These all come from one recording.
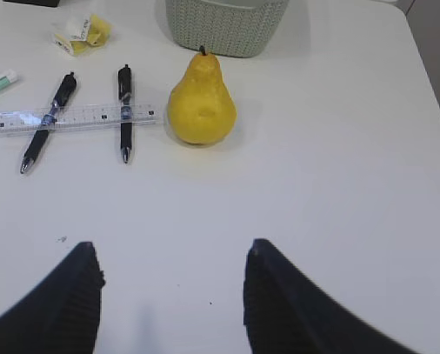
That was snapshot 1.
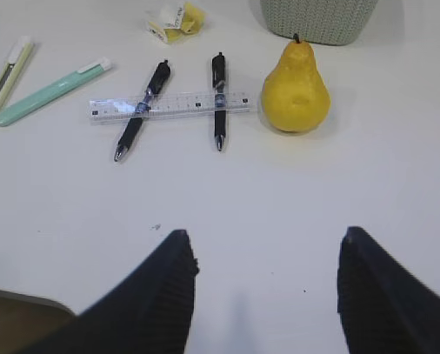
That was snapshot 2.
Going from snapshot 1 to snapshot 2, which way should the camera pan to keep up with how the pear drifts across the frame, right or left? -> right
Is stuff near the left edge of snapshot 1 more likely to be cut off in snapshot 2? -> no
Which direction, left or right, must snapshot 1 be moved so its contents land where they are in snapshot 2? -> right
